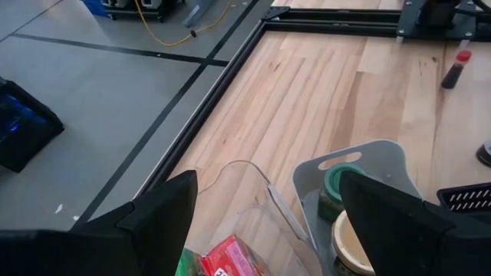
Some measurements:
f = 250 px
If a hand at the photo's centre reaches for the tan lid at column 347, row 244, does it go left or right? Right
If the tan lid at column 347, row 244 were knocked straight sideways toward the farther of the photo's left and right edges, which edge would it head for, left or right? Left
